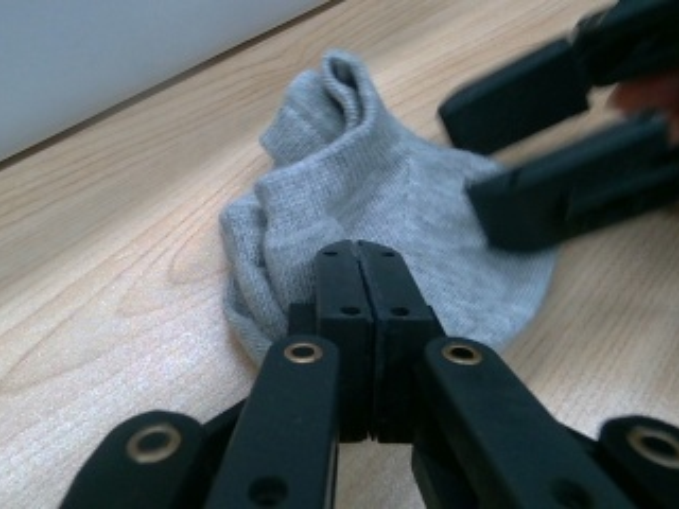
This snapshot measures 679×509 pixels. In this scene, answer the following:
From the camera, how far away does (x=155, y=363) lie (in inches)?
4.28

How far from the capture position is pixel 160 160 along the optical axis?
5.84 inches

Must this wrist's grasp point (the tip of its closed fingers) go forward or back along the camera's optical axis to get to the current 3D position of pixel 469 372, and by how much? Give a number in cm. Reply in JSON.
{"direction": "back", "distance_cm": 5.2}

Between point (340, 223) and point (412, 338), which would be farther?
point (340, 223)

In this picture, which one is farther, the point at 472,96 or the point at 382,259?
the point at 472,96

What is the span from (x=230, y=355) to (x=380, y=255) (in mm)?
47

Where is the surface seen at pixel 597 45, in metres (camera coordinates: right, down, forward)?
(0.073, -0.059, 0.135)

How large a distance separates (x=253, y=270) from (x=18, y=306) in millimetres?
65

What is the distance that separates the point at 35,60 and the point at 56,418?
0.10 meters

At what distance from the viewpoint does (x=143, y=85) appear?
0.16m

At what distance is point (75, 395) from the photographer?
0.10 m

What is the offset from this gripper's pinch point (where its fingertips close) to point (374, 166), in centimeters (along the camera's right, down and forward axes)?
(0.6, -2.9, 0.0)

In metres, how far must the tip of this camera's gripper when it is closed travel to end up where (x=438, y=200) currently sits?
0.03

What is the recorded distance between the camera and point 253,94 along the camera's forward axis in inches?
6.84

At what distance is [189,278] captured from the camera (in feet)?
0.41

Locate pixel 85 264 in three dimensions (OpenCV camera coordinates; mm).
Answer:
(-70, 3, 122)

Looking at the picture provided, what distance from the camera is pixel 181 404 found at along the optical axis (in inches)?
4.10

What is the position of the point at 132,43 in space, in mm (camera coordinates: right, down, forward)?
(-68, -69, 146)

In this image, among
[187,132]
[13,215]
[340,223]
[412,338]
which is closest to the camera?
[412,338]

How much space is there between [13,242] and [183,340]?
0.06 meters

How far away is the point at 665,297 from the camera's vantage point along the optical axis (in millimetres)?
142

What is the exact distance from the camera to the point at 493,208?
0.11 meters

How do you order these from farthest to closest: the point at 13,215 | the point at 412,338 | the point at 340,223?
the point at 13,215
the point at 340,223
the point at 412,338

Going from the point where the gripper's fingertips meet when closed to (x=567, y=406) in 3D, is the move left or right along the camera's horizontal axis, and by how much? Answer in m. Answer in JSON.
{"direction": "right", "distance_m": 0.054}

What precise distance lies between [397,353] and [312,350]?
15mm

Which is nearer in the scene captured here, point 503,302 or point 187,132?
point 503,302
